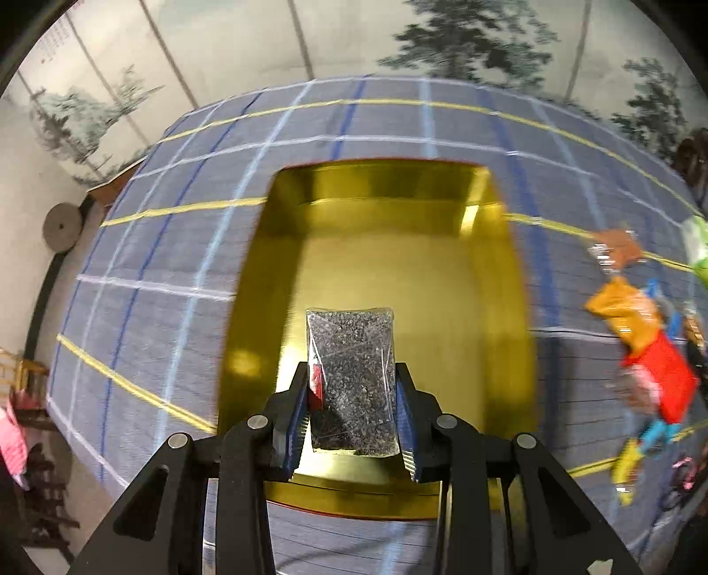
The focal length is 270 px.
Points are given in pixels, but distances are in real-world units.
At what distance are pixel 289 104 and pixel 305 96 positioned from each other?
0.108 feet

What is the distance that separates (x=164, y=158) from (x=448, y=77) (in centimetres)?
86.0

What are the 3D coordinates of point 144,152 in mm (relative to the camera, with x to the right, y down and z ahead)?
(-1151, -818, 1005)

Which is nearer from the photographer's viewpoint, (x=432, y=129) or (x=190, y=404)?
(x=190, y=404)

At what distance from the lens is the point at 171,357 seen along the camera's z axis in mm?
203

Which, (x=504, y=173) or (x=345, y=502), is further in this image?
(x=504, y=173)

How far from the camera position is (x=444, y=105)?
0.302 m

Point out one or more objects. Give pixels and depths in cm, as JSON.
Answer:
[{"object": "open gold tin", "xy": [500, 274], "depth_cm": 17.9}]

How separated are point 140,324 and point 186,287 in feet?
0.236

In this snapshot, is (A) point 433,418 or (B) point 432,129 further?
(B) point 432,129

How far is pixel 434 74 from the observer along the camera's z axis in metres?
0.640

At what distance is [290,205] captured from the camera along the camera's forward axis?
8.99 inches

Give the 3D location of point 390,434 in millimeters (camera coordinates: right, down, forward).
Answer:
(15, 53, 99)

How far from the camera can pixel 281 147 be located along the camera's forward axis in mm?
297

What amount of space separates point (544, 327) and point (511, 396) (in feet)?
0.219

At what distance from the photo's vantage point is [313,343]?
0.359 ft

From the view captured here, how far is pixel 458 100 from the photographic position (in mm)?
309

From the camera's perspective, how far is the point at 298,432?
3.22 inches
